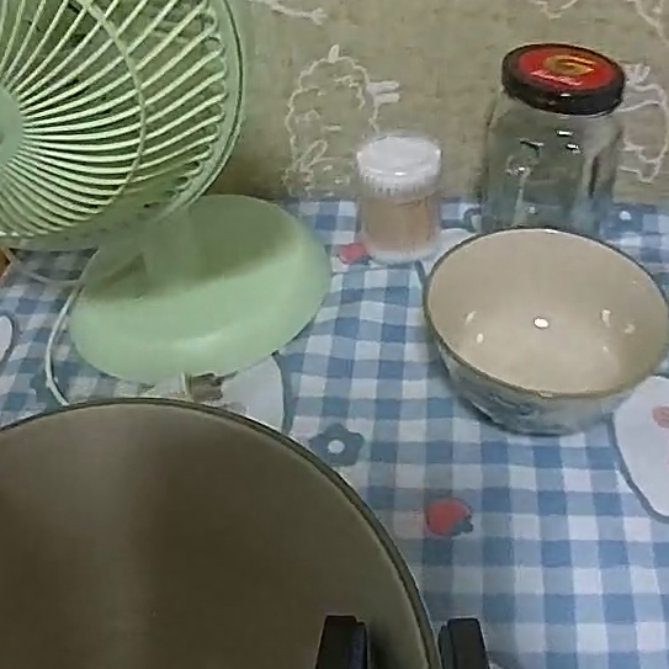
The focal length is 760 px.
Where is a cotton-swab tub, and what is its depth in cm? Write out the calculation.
Location: (398, 195)
Edge pixels: (359, 198), (437, 198)
Size in pixels = 437 - 359 = 78 px
Actual size ~ 4.8 cm
Depth = focal length * actual size / size in pixels = 760 * 4.8 / 78 = 46.8 cm
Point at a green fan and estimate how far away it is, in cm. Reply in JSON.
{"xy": [8, 48], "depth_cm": 21.6}
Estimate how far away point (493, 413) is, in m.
0.366
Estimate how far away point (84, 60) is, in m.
0.229
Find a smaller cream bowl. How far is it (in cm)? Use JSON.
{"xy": [545, 332], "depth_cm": 41.1}
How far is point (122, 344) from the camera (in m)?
0.432
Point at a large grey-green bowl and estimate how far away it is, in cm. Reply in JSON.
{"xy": [107, 566], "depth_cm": 15.4}
